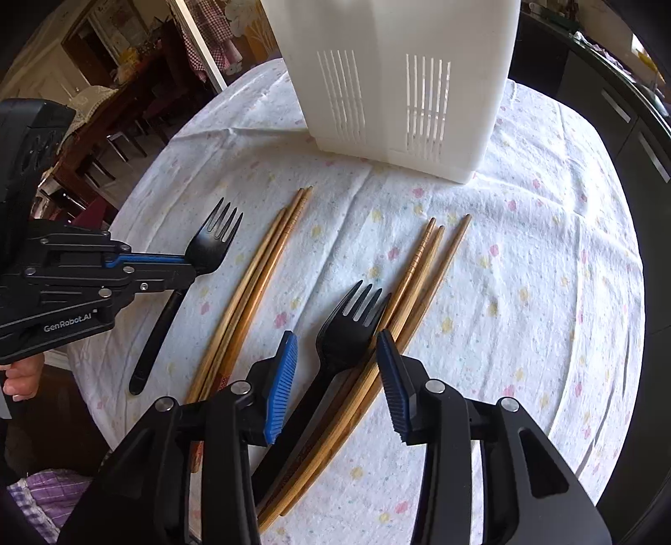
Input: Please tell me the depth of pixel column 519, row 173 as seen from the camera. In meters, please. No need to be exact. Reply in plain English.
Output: Pixel column 519, row 173 has a depth from the camera of 0.16 m.
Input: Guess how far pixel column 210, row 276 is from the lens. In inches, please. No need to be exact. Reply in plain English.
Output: Pixel column 210, row 276 appears at a camera distance of 7 in.
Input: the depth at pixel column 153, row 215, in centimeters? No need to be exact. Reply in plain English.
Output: Pixel column 153, row 215 is at a depth of 22 cm.
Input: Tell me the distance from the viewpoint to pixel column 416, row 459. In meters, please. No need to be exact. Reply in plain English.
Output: In this image, the depth of pixel column 416, row 459 is roughly 0.11 m.
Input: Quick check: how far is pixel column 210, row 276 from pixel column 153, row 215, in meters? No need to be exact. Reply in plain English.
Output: The estimated distance from pixel column 153, row 215 to pixel column 210, row 276 is 0.13 m.
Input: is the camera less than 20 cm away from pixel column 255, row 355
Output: Yes.
